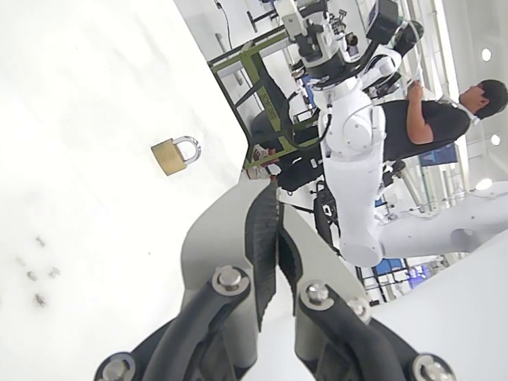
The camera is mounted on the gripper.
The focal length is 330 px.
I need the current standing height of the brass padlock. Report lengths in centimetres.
Approx. 2.8 cm.
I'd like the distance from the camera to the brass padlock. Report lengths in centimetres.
Approx. 43.4 cm.
